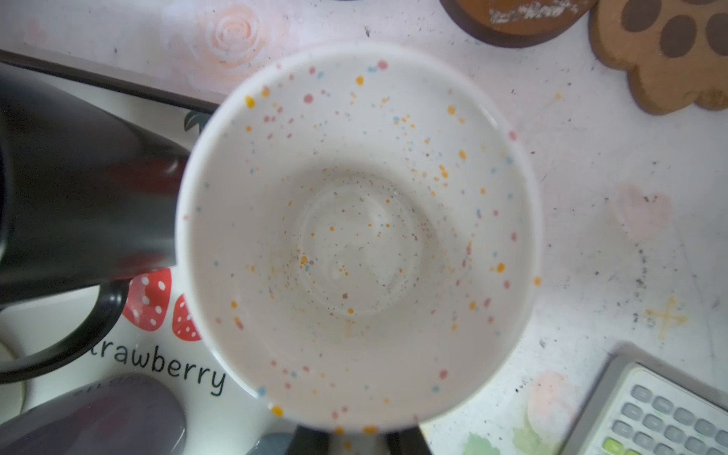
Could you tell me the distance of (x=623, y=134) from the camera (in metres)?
0.161

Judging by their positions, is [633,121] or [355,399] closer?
[355,399]

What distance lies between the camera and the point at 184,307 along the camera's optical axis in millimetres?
171

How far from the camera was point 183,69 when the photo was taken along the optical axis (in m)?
0.169

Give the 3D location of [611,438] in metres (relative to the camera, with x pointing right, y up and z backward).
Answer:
(0.154, -0.111, -0.153)

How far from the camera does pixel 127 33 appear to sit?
169mm

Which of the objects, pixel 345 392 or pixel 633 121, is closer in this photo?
pixel 345 392

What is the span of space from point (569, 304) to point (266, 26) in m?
0.260

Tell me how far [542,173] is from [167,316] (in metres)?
0.262

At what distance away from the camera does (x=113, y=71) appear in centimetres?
17.0

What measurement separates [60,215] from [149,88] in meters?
0.112

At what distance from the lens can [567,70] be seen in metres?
0.160

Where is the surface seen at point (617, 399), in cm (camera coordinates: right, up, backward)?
(15.7, -8.9, -15.3)

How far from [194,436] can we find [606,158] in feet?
1.054

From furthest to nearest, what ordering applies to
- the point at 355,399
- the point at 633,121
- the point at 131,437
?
the point at 633,121 > the point at 131,437 > the point at 355,399

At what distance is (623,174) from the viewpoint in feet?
0.530

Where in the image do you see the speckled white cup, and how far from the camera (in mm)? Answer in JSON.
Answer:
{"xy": [355, 236], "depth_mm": 140}

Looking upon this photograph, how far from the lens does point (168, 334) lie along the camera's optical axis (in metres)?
0.172
